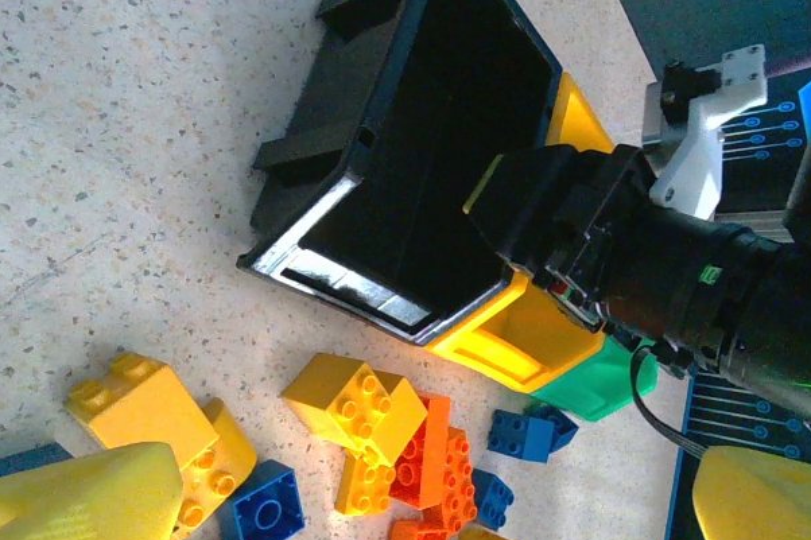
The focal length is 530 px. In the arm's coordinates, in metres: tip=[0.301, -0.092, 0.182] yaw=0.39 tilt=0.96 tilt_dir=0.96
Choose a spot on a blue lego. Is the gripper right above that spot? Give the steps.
Blue lego: at (262, 513)
Spot straight below the gripper: (123, 368)
Offset right in the image ≈ 0.060 m
Offset up in the image ≈ -0.077 m
Image right, in the arm's axes = (cos(yaw), sin(yaw)) = (cos(0.39), sin(0.39)) = (0.925, 0.380)
Image up, in the arm's axes = (-sin(yaw), cos(yaw)) = (-0.380, 0.925)
Move = offset right × image right + offset up × image up = 0.060 × (0.925, 0.380) + (-0.077) × (-0.380, 0.925) = (0.085, -0.048) m
Goal = tip + move = (0.301, -0.092) + (0.085, -0.048) = (0.386, -0.140) m
Distance to move = √(0.085² + (-0.048)²) = 0.098 m
Lined up (within 0.02 m)? 0.098 ≥ 0.02, so no
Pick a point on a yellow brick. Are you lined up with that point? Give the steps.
Yellow brick: at (139, 403)
Spot straight below the gripper: (123, 368)
Offset right in the image ≈ 0.002 m
Offset up in the image ≈ -0.012 m
Image right, in the arm's axes = (cos(yaw), sin(yaw)) = (cos(0.39), sin(0.39)) = (0.925, 0.380)
Image up, in the arm's axes = (-sin(yaw), cos(yaw)) = (-0.380, 0.925)
Move = offset right × image right + offset up × image up = 0.002 × (0.925, 0.380) + (-0.012) × (-0.380, 0.925) = (0.006, -0.010) m
Goal = tip + move = (0.301, -0.092) + (0.006, -0.010) = (0.307, -0.102) m
Distance to move = √(0.006² + (-0.010)²) = 0.012 m
Lined up (within 0.02 m)? 0.012 < 0.02, so yes
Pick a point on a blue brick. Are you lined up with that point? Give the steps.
Blue brick: at (519, 436)
Spot straight below the gripper: (123, 368)
Offset right in the image ≈ 0.264 m
Offset up in the image ≈ -0.086 m
Image right, in the arm's axes = (cos(yaw), sin(yaw)) = (cos(0.39), sin(0.39)) = (0.925, 0.380)
Image up, in the arm's axes = (-sin(yaw), cos(yaw)) = (-0.380, 0.925)
Move = offset right × image right + offset up × image up = 0.264 × (0.925, 0.380) + (-0.086) × (-0.380, 0.925) = (0.277, 0.021) m
Goal = tip + move = (0.301, -0.092) + (0.277, 0.021) = (0.578, -0.071) m
Distance to move = √(0.277² + 0.021²) = 0.278 m
Lined up (within 0.02 m)? 0.278 ≥ 0.02, so no
